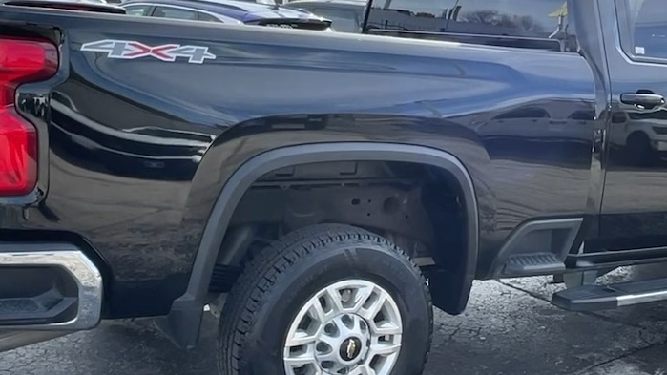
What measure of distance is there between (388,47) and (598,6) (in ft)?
3.71

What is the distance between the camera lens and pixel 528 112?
3628 mm

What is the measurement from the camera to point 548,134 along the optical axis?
3.68 m

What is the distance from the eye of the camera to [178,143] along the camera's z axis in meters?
3.07

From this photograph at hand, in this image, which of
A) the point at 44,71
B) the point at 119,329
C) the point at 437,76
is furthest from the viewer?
the point at 119,329

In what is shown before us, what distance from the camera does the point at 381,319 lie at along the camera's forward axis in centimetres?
353

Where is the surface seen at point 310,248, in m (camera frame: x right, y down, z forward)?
(-0.08, 0.22, 3.36)

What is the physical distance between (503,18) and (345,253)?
158 centimetres

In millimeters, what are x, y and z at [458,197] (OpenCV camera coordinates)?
(499, 38, 3609)

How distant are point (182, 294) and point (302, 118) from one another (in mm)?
744

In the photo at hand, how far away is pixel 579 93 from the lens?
3.74 metres

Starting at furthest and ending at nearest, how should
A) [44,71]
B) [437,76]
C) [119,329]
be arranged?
[119,329], [437,76], [44,71]

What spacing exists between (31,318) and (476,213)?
5.48ft

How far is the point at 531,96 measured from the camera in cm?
363

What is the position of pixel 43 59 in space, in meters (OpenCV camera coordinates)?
(-0.89, -0.39, 2.93)

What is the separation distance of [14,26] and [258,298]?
3.89 feet

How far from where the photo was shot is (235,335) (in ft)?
10.8

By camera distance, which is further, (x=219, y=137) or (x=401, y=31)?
(x=401, y=31)

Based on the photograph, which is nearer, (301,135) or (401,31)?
(301,135)

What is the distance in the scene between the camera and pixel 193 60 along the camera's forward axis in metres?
3.04

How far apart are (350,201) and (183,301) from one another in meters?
0.84

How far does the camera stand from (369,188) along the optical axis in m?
3.72

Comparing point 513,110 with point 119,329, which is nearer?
point 513,110
